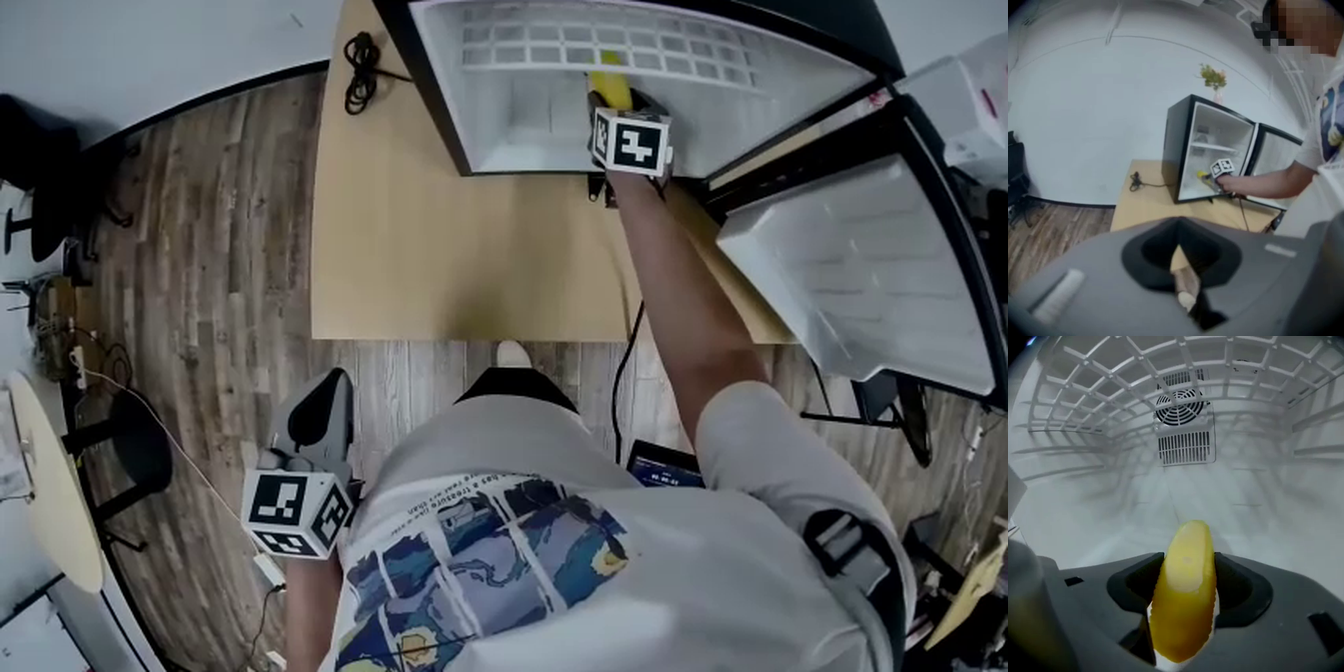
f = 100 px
Operator: what is distance of the fan vent at (x=1184, y=427) to the camera
Robot: Approx. 0.133 metres
Operator: Say the depth of the spot at (x=1197, y=511).
Robot: Approx. 0.174 metres
Operator: depth from camera for the spot at (x=1173, y=524)
Robot: Approx. 0.198 metres
Operator: depth of the spot at (x=1261, y=488)
Robot: Approx. 0.123 metres
Operator: What depth does the camera see the spot at (x=1203, y=462) at?
Robot: Approx. 0.145 metres
Operator: Could you estimate how far the spot at (x=1223, y=434) is from the camera?
Robot: Approx. 0.121 metres
